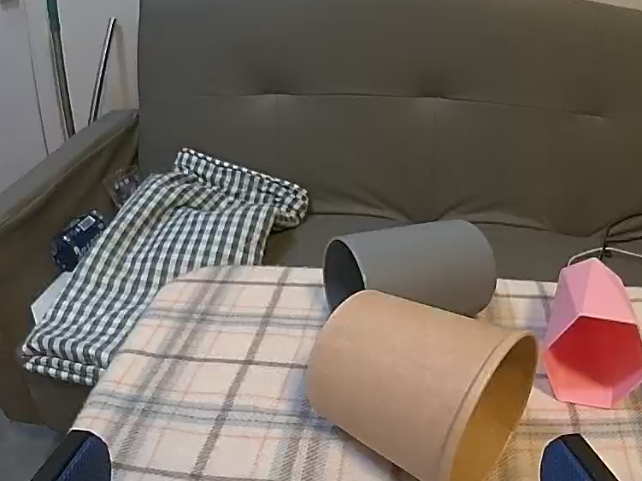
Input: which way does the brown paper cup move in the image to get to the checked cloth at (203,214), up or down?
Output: up
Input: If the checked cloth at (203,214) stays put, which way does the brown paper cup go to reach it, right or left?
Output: left
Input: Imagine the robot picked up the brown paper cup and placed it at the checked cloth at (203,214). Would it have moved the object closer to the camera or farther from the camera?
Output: farther
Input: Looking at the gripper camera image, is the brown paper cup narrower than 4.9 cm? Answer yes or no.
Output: No.
